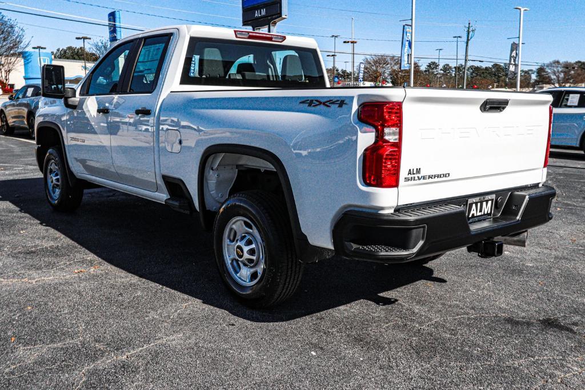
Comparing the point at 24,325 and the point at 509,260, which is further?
the point at 509,260

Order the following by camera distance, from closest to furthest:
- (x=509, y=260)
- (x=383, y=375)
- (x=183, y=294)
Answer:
(x=383, y=375) < (x=183, y=294) < (x=509, y=260)

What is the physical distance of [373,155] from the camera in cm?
292

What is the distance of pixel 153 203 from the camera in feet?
24.6

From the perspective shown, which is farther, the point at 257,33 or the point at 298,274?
the point at 257,33

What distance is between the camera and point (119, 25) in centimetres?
1894

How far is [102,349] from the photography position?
3197mm

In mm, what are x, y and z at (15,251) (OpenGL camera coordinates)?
(-2659, -542, -5191)

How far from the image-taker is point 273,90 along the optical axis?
360 cm

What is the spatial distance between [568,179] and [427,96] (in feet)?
27.9

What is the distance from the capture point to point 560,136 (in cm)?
1388

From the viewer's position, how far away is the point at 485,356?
10.4 ft

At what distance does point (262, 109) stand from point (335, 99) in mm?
693

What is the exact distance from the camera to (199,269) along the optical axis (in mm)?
4738

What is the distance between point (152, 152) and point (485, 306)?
299 cm

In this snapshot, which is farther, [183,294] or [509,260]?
[509,260]

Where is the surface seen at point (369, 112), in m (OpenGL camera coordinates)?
(0.41, 0.44, -2.91)

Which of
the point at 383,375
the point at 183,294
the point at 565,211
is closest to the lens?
the point at 383,375

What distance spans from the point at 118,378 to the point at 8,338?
945 millimetres

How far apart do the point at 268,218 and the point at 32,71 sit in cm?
5236

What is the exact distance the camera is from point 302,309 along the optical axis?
3857 mm

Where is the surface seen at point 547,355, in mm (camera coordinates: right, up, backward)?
(1500, -944, -3186)

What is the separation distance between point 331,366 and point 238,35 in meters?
3.39
